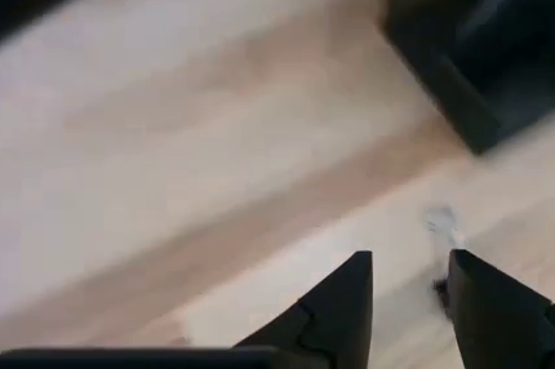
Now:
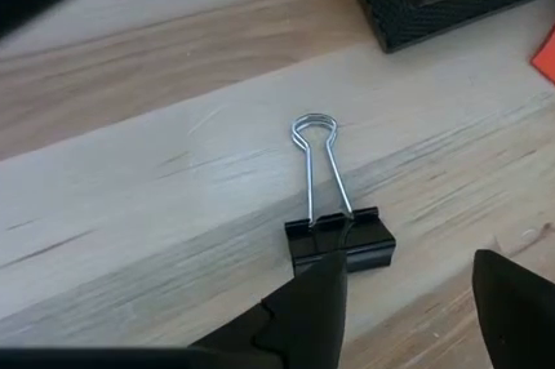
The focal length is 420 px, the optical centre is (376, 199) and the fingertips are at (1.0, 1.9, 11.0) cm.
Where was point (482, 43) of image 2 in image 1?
[543, 137]
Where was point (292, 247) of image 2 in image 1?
[441, 298]
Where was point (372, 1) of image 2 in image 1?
[466, 129]
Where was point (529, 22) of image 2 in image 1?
out of view
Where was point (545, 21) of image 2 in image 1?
out of view
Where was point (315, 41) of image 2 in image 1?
[429, 158]
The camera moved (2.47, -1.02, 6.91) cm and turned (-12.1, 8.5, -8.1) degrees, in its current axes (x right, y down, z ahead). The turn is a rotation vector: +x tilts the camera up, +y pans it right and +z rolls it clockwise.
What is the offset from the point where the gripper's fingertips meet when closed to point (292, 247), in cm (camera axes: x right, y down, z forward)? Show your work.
Same point in image 1: (441, 298)
Lens distortion: small
With the camera's turn undone = (441, 298) rotated by (12.1, -8.5, 8.1) degrees = (369, 211)
Disparity in x = 369 - 292 = 77 px
Pixels from centre = 369 - 376 = -7 px
Depth = (focal length * move right - pixels from centre * move ahead) / disparity = (420 * 2.47 - (-7) * 6.91) / 77 = (1037.4 - (-48.37)) / 77 = 1085.77 / 77 = 14.1 cm
Right of the camera = (x - centre x) * depth / focal length = (292 - 376) * 14.1 / 420 = -2.8 cm
Down from the camera = (y - centre y) * depth / focal length = (247 - 199) * 14.1 / 420 = 1.6 cm
From the fingertips = (right, down, depth) - fingertips = (-2.8, 1.6, 14.1) - (1.0, 1.9, 11.0) = (-3.8, -0.3, 3.1) cm
Between the fingers? no
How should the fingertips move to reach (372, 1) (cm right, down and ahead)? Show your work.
Same point in image 1: (466, 129)
Lens distortion: small
With the camera's turn undone = (466, 129) rotated by (12.1, -8.5, 8.1) degrees = (421, 46)
Disparity in x = 421 - 372 = 49 px
Pixels from centre = 421 - 376 = 45 px
Depth = (focal length * move right - pixels from centre * move ahead) / disparity = (420 * 2.47 - 45 * 6.91) / 49 = (1037.4 - 310.95) / 49 = 726.45 / 49 = 14.8 cm
Right of the camera = (x - centre x) * depth / focal length = (372 - 376) * 14.8 / 420 = -0.1 cm
Down from the camera = (y - centre y) * depth / focal length = (1 - 199) * 14.8 / 420 = -7.0 cm
From the fingertips = (right, down, depth) - fingertips = (-0.1, -7.0, 14.8) - (1.0, 1.9, 11.0) = (-1.1, -8.9, 3.8) cm
Between the fingers? no
